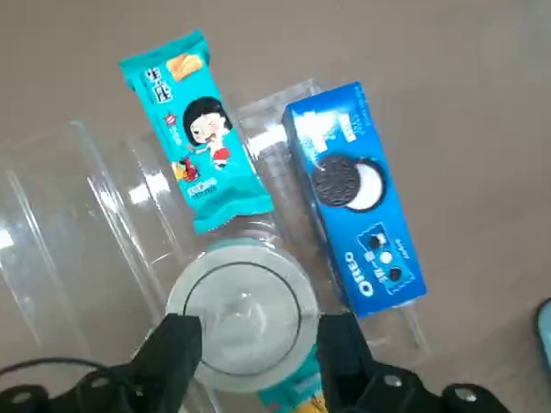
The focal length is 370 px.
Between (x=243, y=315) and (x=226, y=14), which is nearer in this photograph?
(x=243, y=315)

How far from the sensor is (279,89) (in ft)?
1.172

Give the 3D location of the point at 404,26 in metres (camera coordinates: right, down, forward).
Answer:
(0.129, -0.180, 0.362)

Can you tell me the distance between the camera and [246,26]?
354 mm

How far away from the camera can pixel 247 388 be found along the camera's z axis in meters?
0.189

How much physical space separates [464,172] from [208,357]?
0.314m

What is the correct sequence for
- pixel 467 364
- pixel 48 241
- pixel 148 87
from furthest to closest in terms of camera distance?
pixel 467 364, pixel 48 241, pixel 148 87

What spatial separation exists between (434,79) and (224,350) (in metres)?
0.329

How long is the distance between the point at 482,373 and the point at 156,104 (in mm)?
408

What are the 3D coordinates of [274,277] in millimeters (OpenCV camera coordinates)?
(0, 36, 187)

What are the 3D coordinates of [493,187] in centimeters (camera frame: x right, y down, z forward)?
(22.6, -2.0, 37.1)

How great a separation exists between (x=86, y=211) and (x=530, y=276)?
45.8cm

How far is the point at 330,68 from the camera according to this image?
359mm

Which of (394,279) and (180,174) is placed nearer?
(180,174)

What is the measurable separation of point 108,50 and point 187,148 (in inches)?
7.56

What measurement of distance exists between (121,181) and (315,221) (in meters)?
0.188

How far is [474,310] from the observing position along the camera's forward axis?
0.374 metres

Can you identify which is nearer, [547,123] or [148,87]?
[148,87]

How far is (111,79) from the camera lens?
13.74 inches

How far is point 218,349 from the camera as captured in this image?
0.186 m

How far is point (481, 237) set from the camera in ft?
1.220

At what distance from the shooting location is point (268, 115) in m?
0.357

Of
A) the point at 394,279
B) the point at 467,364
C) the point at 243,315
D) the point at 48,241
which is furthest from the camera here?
the point at 467,364
